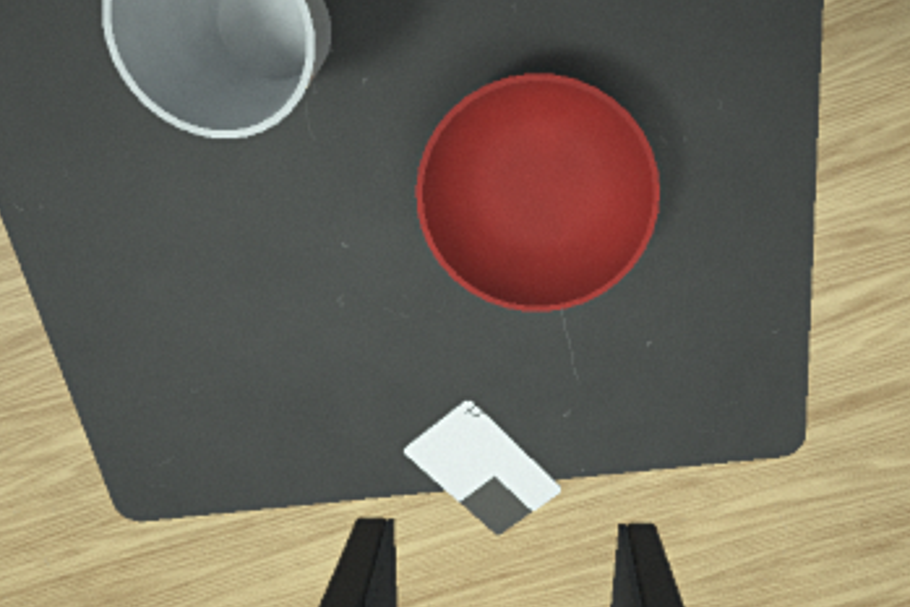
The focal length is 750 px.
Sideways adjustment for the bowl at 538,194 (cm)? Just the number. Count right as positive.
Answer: 1.1
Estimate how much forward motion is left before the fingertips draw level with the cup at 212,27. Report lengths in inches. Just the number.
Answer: 10.6
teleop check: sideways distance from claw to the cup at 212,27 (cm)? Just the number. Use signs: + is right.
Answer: -14.0
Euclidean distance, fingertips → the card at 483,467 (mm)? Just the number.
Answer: 330
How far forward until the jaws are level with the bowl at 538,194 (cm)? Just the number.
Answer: 27.6
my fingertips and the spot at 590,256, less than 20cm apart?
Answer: nope
